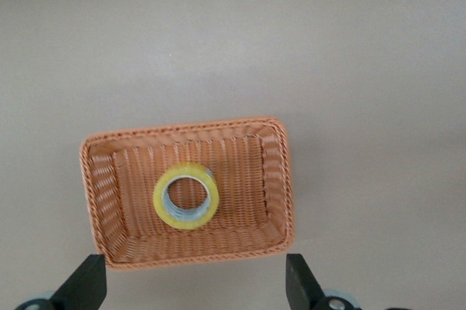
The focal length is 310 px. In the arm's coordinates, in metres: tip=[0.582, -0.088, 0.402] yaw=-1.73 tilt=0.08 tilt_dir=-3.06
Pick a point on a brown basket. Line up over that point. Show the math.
Brown basket: at (244, 150)
Going straight down, the gripper lands at: (206, 143)
Offset right in the image: about 0.069 m
Offset up in the image: about -0.015 m
Image right, in the arm's axes = (cos(yaw), sin(yaw)) = (cos(-1.73), sin(-1.73)) = (-0.159, -0.987)
Image up, in the arm's axes = (-sin(yaw), cos(yaw)) = (0.987, -0.159)
Move = offset right * image right + offset up * image up = 0.069 * (-0.159, -0.987) + (-0.015) * (0.987, -0.159) = (-0.026, -0.066) m
Target = tip + move = (0.582, -0.088) + (-0.026, -0.066) = (0.556, -0.154) m
Length of the move = sqrt((-0.026)^2 + (-0.066)^2) = 0.071 m
Lined up before the move (within 0.02 m)? 0.071 >= 0.02, so no
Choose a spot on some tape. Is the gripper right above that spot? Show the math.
Tape: at (177, 217)
Going straight down, the gripper lands at: (206, 143)
Offset right in the image: about -0.052 m
Offset up in the image: about -0.122 m
Image right, in the arm's axes = (cos(yaw), sin(yaw)) = (cos(-1.73), sin(-1.73)) = (-0.159, -0.987)
Image up, in the arm's axes = (-sin(yaw), cos(yaw)) = (0.987, -0.159)
Move = offset right * image right + offset up * image up = -0.052 * (-0.159, -0.987) + (-0.122) * (0.987, -0.159) = (-0.112, 0.071) m
Target = tip + move = (0.582, -0.088) + (-0.112, 0.071) = (0.470, -0.017) m
Length of the move = sqrt((-0.112)^2 + 0.071^2) = 0.133 m
Lined up (within 0.02 m)? 0.133 >= 0.02, so no
